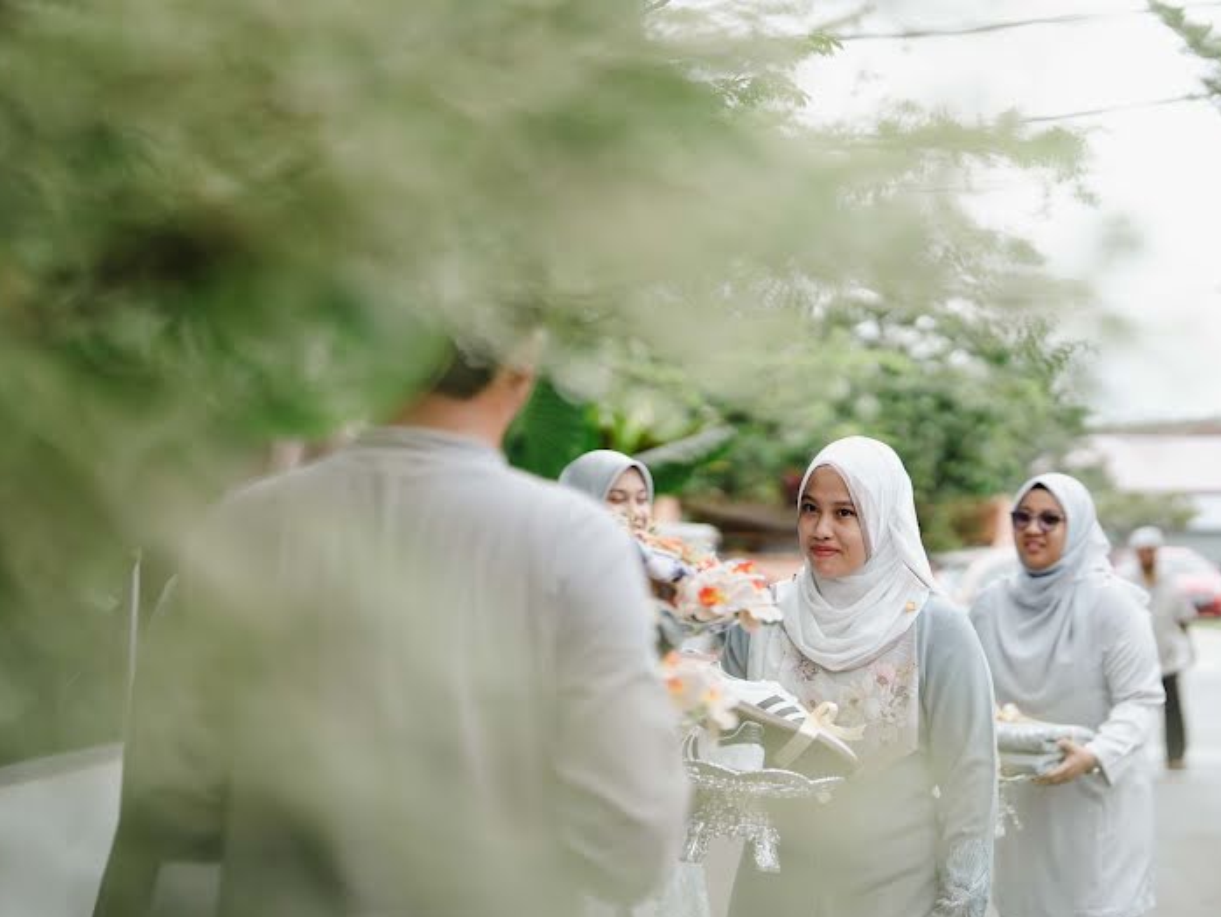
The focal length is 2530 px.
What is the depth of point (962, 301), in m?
2.20
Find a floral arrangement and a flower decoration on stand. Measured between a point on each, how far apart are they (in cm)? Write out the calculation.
Floral arrangement: pixel (705, 585), depth ~ 408.7 cm
Flower decoration on stand: pixel (730, 700), depth ~ 363.4 cm
Gap in the image plane ~ 15.7 cm
Depth gap = 408.7 - 363.4 = 45.3 cm
Straight-line distance = sqrt(gap in the image plane**2 + depth gap**2) = sqrt(15.7**2 + 45.3**2) = 47.9 cm
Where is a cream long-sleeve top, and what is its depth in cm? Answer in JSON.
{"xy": [1106, 804], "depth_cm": 490.7}
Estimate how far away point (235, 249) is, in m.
2.17
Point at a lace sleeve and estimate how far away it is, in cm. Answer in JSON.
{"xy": [957, 776], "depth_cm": 400.2}
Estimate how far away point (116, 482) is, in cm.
216.5
